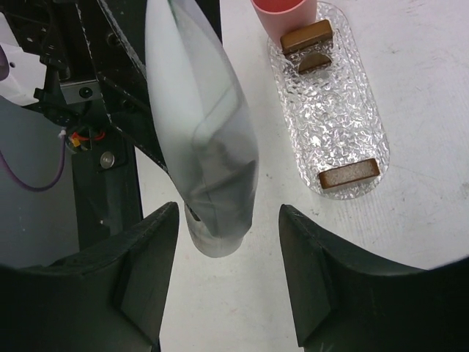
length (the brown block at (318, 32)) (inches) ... 2
